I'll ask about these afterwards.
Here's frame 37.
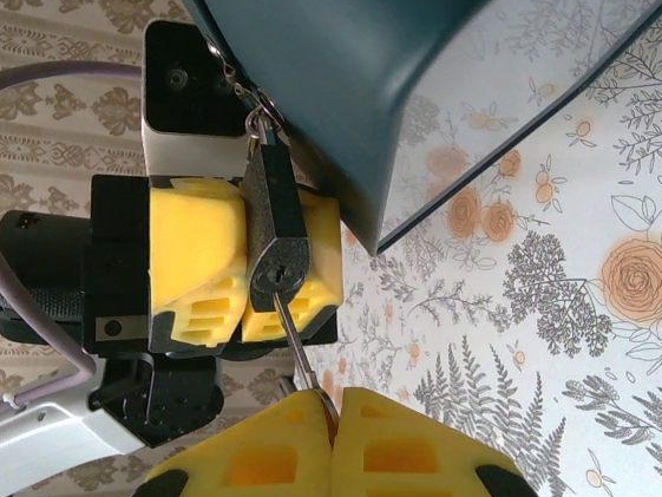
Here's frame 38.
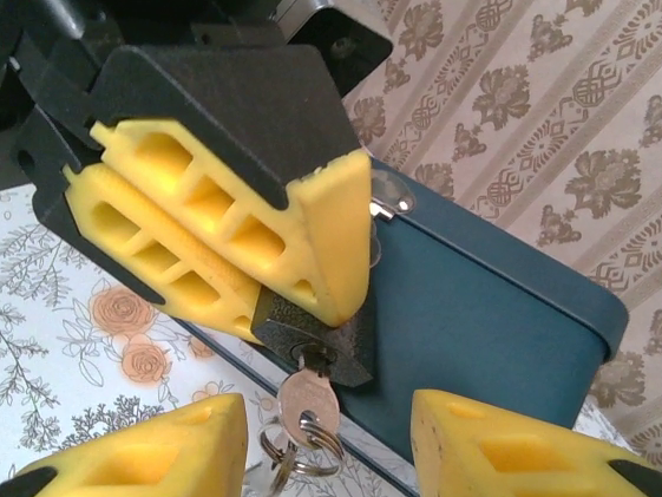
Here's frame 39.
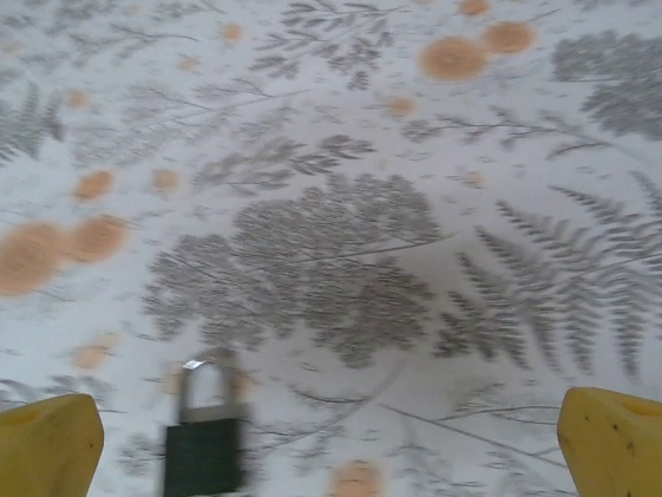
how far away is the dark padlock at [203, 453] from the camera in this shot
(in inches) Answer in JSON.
{"result_in": 7.4}
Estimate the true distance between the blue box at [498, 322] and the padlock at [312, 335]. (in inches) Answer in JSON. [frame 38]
{"result_in": 2.5}
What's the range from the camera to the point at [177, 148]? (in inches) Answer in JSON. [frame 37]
{"result_in": 7.1}
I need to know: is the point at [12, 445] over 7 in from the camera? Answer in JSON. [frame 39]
{"result": false}
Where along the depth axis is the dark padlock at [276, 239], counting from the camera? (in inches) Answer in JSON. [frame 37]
{"result_in": 3.8}
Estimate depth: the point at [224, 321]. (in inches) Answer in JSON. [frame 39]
{"result_in": 8.9}
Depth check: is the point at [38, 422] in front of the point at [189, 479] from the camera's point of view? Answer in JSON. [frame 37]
{"result": false}
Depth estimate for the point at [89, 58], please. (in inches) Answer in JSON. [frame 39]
{"result_in": 13.0}
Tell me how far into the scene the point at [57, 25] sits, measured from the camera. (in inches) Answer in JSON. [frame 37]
{"result_in": 23.7}
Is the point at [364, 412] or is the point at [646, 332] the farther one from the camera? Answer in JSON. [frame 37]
{"result": "point at [646, 332]"}
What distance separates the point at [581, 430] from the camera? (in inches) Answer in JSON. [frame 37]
{"result_in": 9.6}
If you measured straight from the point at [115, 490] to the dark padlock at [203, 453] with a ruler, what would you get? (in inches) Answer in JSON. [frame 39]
{"result_in": 1.7}
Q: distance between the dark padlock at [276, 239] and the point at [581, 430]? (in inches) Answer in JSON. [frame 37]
{"result_in": 9.0}
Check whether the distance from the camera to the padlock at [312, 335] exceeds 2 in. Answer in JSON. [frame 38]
{"result": true}
